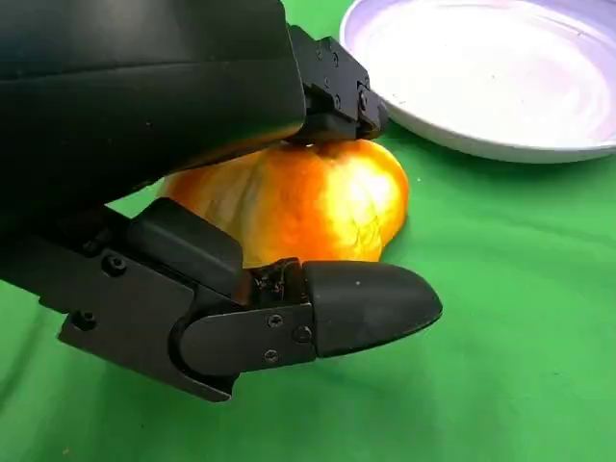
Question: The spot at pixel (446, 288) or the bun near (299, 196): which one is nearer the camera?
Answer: bun near (299, 196)

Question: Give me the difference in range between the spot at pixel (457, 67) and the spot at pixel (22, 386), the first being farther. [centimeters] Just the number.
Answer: 10.5

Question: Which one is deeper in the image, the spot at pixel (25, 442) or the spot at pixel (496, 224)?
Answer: spot at pixel (496, 224)

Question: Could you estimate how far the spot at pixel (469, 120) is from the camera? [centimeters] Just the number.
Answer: 21.0

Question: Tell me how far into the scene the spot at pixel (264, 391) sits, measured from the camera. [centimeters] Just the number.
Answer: 13.2

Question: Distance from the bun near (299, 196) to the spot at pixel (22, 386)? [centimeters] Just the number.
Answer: 12.1

